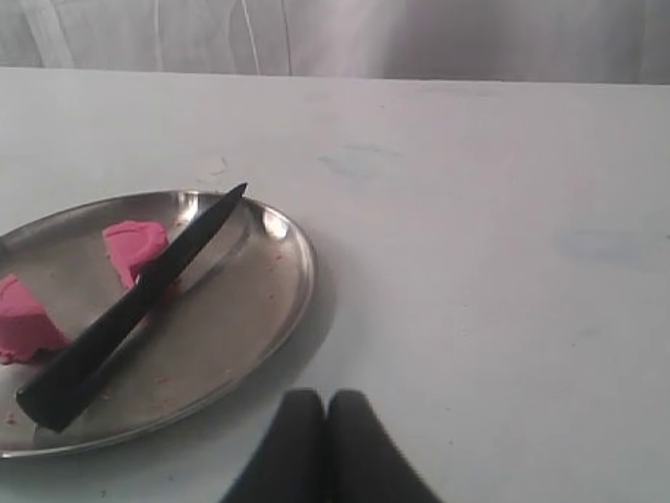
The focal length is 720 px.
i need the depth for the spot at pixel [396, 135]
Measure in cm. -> approx. 62.9 cm
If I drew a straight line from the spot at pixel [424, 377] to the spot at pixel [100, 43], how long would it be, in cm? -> approx. 72.9 cm
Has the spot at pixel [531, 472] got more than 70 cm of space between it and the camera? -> no
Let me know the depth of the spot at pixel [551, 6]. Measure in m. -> approx. 0.688 m
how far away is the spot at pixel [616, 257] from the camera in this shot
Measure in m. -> approx. 0.446 m
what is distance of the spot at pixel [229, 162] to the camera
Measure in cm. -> approx. 61.2 cm
